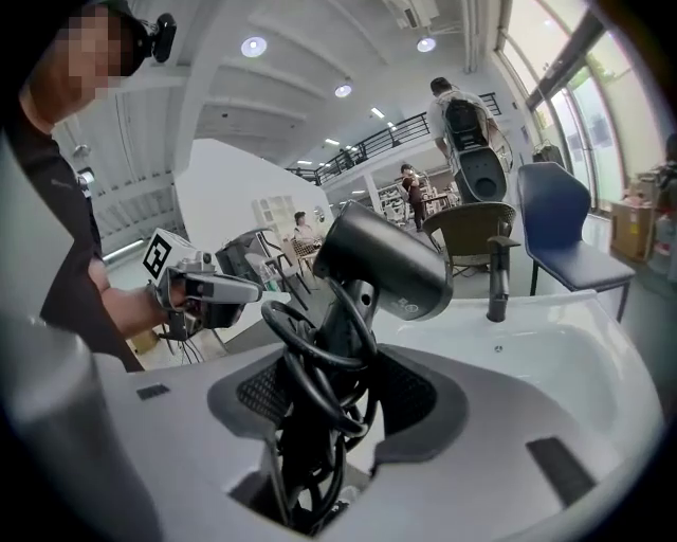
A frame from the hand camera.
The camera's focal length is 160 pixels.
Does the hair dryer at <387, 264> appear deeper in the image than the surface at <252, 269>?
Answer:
Nope
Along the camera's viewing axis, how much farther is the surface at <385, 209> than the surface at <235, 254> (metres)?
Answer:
Roughly 3.72 metres
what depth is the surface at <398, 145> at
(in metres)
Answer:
Roughly 4.59 metres
